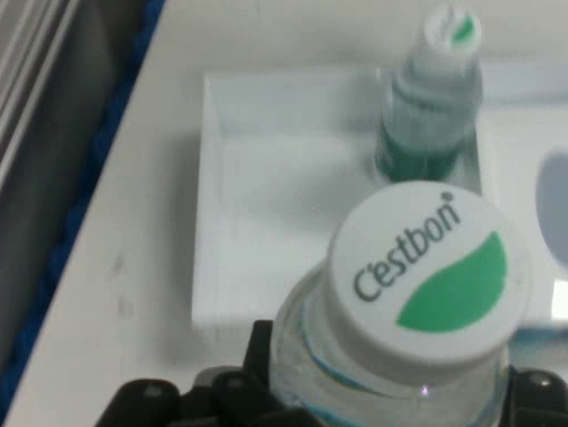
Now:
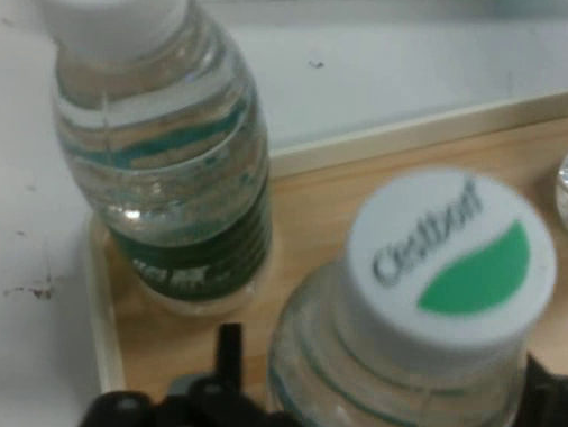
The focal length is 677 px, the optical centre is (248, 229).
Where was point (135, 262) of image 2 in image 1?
out of view
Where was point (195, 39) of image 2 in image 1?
out of view
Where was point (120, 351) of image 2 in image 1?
out of view
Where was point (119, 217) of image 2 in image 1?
out of view
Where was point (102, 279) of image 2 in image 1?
out of view
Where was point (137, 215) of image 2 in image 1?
out of view
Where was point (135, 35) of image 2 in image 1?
out of view
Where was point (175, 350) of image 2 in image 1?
out of view
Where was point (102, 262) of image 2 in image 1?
out of view
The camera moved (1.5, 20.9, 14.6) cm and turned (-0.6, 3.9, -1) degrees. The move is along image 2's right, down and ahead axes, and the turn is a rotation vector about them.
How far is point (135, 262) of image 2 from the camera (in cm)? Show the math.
Match in image 1: out of view, so can't triangulate
Depth: about 24.0 cm
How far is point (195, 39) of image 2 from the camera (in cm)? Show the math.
Match in image 1: out of view, so can't triangulate
Depth: about 15.7 cm
